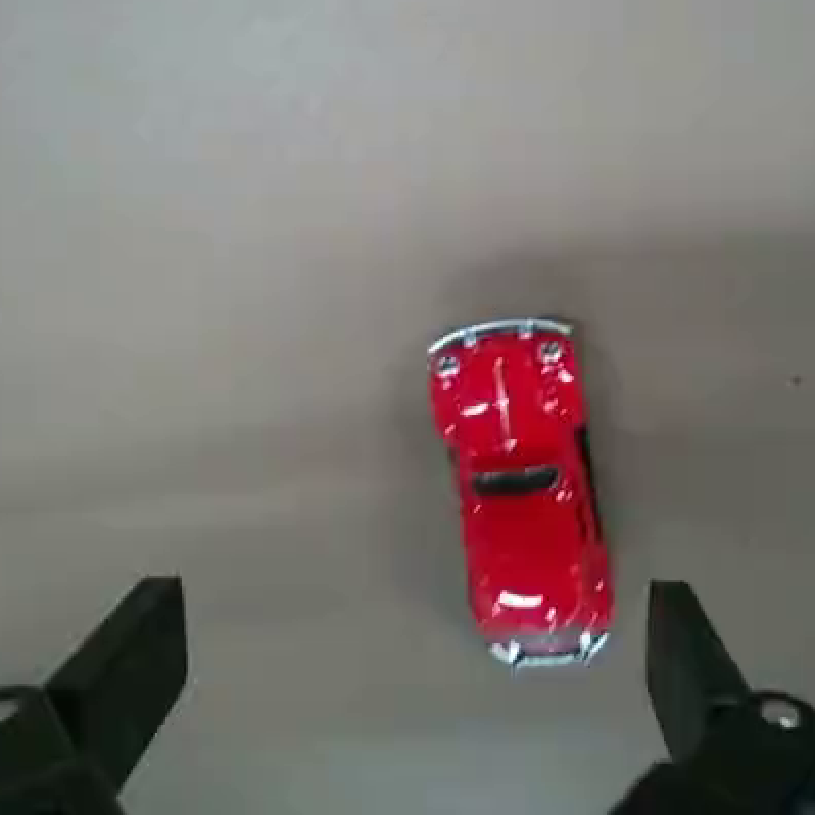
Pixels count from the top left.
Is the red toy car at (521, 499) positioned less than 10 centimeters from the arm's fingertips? Yep
